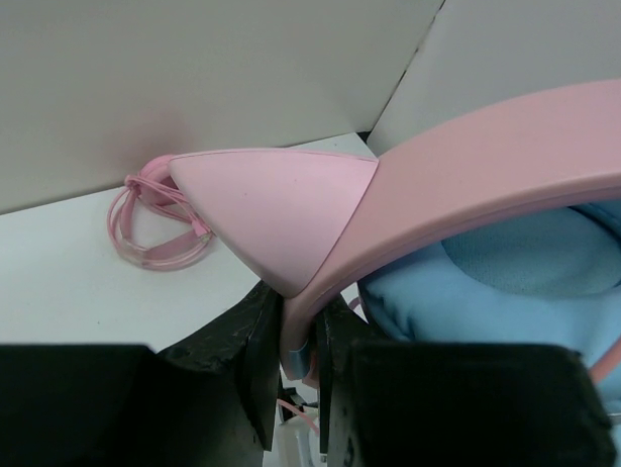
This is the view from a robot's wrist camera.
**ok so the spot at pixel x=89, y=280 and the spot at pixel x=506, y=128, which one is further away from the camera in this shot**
It's the spot at pixel x=89, y=280.

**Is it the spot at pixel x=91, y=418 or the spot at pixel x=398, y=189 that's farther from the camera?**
I'd go with the spot at pixel x=398, y=189.

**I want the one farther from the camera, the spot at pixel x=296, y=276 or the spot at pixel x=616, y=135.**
The spot at pixel x=296, y=276 is the more distant one.

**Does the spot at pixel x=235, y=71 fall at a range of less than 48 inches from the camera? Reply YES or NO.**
YES.

